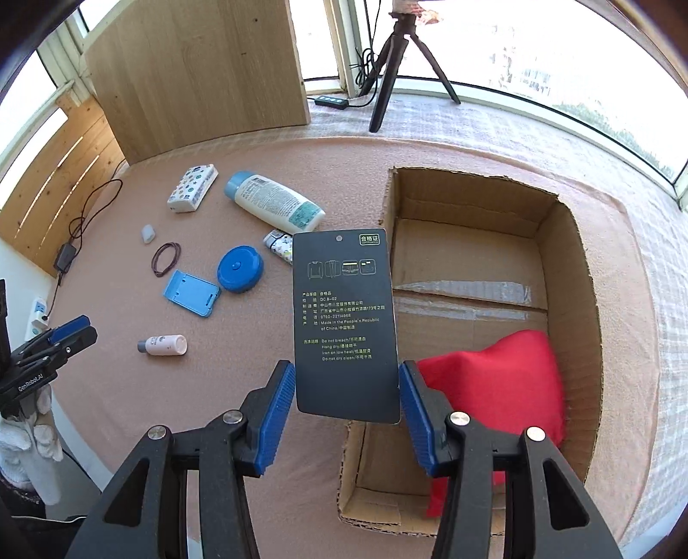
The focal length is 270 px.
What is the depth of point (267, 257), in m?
0.262
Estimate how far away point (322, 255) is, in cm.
13.2
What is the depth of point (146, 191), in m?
0.384
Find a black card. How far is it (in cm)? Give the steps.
Position in the image: (345, 336)
Opposite edges: (340, 231), (348, 418)
Size in pixels = √((348 - 340)² + (418 - 231)²) = 187 px
Actual size ≈ 9.3 cm
Depth = focal length · actual size / size in pixels = 270 · 9.3 / 187 = 13.4 cm
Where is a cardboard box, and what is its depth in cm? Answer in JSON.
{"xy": [488, 255], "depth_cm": 22.1}
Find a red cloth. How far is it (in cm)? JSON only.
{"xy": [507, 385], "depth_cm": 13.5}
